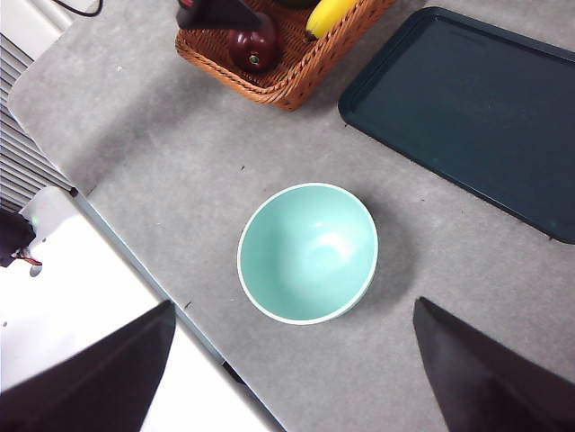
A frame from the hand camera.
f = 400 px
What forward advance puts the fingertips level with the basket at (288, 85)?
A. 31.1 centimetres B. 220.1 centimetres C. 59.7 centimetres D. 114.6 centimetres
A
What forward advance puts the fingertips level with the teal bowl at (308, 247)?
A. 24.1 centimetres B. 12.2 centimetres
A
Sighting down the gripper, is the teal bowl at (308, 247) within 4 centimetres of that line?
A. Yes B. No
B
